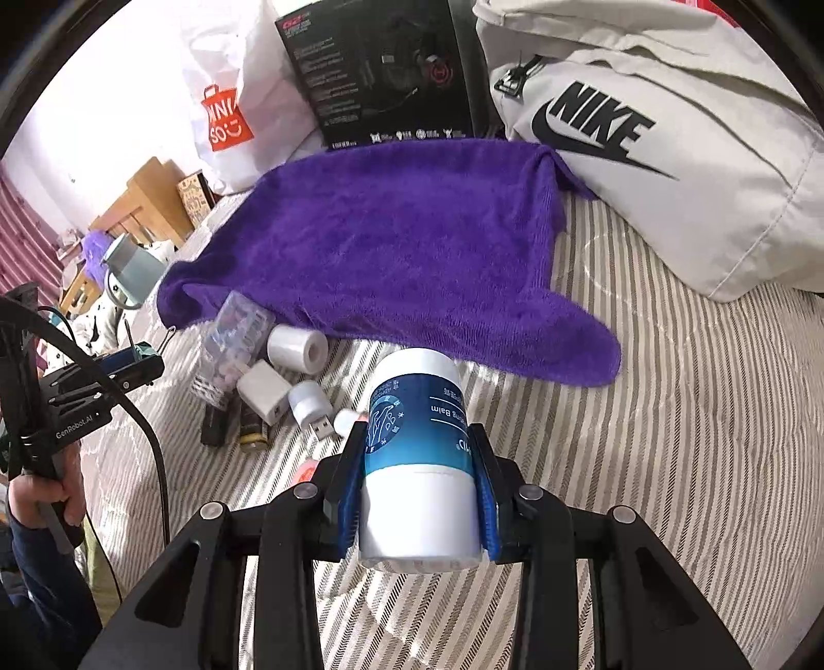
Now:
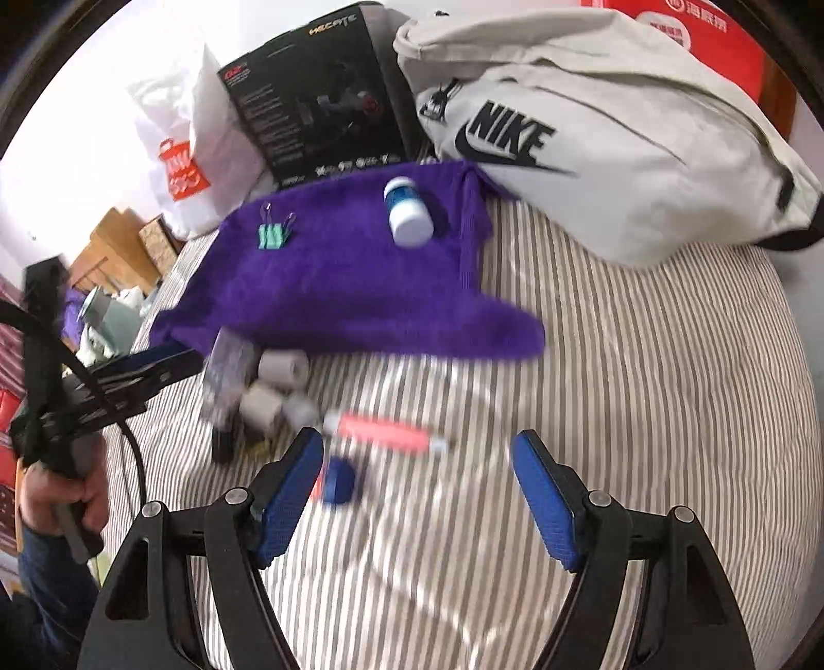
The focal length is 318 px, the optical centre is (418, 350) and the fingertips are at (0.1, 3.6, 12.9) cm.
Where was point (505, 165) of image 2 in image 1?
[590, 155]
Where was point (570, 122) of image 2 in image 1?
[671, 118]
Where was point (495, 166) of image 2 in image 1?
[577, 154]
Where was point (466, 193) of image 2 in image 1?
[540, 179]
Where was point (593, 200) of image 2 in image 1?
[687, 211]
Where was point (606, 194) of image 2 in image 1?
[703, 206]
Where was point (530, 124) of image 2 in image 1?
[625, 113]
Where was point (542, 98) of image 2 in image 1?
[639, 87]
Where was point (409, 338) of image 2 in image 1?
[459, 334]
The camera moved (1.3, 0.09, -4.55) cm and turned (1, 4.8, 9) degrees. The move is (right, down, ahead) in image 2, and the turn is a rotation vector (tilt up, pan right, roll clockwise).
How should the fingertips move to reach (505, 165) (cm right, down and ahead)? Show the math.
In image 1: (590, 155)
Lens distortion: too large to triangulate
Depth ≈ 24.2 cm
Right of the camera ≈ 7.8 cm
Down from the camera ≈ -16.6 cm
Offset = (right, down, depth) − fingertips = (7.8, -16.6, 24.2) − (0.1, 3.6, 12.9) = (7.7, -20.2, 11.3) cm
Between the fingers? no
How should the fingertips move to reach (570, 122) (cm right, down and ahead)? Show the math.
In image 1: (671, 118)
Lens distortion: too large to triangulate
Depth ≈ 16.8 cm
Right of the camera ≈ 11.2 cm
Down from the camera ≈ -16.8 cm
Offset = (right, down, depth) − fingertips = (11.2, -16.8, 16.8) − (0.1, 3.6, 12.9) = (11.1, -20.4, 3.9) cm
Between the fingers? no
